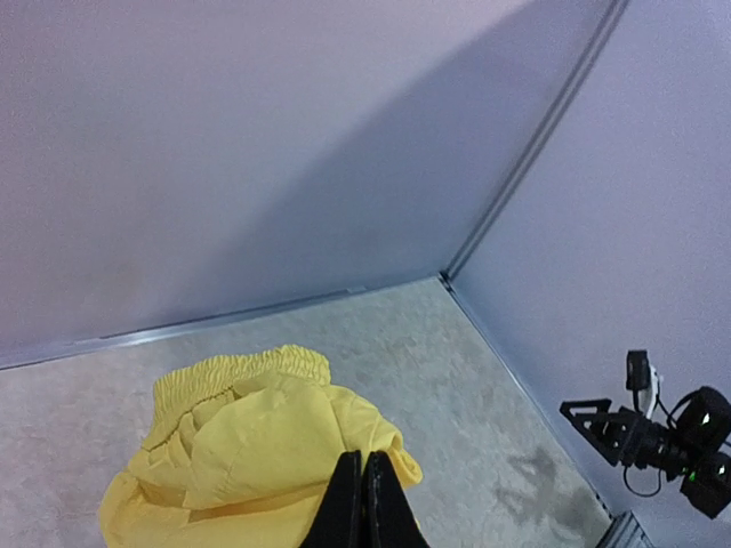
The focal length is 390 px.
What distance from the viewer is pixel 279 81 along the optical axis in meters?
0.383

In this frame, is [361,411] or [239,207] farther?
[239,207]

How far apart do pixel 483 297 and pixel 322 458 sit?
85.0cm

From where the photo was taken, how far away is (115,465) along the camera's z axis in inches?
15.75

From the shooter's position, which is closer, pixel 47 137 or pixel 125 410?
pixel 47 137

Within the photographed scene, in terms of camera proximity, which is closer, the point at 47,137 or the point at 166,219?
the point at 47,137

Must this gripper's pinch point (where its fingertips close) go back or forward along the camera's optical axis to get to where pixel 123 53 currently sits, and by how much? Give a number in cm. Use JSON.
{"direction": "forward", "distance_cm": 17.9}

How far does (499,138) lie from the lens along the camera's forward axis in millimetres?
651

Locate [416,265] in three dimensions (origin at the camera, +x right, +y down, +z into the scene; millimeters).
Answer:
(119, -7, 854)

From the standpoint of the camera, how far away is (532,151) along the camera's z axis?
71.2cm

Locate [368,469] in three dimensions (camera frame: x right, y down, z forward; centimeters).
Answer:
(0.1, 4.8, 8.4)

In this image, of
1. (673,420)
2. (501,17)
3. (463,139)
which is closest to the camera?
(673,420)

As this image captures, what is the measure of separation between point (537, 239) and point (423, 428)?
0.444m

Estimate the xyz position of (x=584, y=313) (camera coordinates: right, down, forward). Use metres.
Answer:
(0.437, 0.088, 0.679)

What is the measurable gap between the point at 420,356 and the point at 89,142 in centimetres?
64.2

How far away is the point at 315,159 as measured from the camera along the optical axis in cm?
49.3

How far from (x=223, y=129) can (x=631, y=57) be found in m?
0.682

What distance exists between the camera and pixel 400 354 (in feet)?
2.347

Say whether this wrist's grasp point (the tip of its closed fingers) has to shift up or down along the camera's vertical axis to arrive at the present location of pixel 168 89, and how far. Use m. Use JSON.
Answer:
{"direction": "up", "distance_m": 0.230}

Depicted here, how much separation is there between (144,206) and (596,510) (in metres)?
0.941

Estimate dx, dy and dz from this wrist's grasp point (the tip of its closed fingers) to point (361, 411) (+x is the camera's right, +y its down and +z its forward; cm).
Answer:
(-0.1, -1.1, 1.6)

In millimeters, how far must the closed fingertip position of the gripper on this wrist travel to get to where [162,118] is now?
385

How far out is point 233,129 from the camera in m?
0.400

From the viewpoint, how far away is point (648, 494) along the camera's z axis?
55.9cm

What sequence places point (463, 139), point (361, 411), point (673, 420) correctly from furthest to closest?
point (463, 139)
point (673, 420)
point (361, 411)

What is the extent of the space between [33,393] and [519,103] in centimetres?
90.8

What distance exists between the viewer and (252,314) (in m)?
0.660
